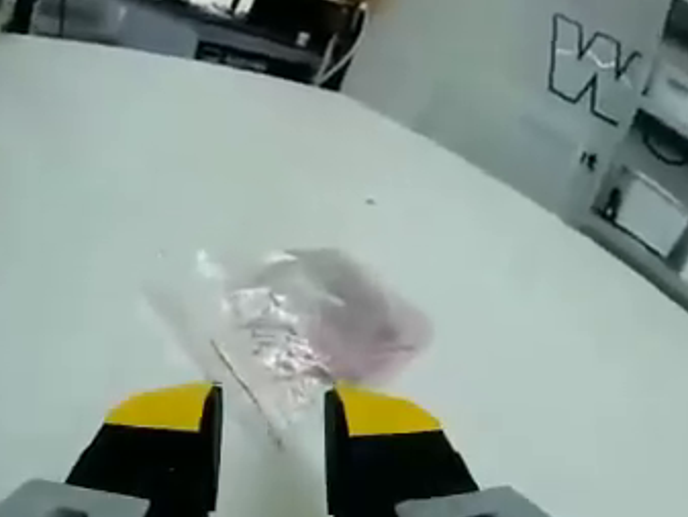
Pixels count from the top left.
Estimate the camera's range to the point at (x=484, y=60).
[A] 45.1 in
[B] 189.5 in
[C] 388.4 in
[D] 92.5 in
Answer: [D] 92.5 in
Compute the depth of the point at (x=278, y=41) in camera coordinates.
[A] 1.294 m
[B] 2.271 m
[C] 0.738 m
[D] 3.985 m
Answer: [B] 2.271 m
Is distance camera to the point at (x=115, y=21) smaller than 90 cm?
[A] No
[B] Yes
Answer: [A] No
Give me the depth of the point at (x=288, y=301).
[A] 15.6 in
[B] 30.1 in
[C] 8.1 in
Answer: [C] 8.1 in
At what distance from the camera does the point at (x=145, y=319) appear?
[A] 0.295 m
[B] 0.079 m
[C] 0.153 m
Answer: [C] 0.153 m
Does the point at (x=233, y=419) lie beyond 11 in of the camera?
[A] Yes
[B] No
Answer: [B] No
